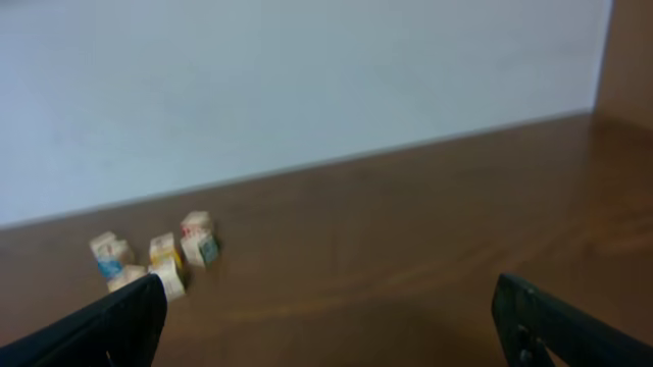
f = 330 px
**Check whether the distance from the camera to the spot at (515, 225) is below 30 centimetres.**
no

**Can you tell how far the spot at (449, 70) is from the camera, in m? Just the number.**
0.590

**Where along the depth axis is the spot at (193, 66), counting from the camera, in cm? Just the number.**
54.6

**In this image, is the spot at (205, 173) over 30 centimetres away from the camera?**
yes

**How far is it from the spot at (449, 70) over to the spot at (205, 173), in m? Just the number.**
0.487

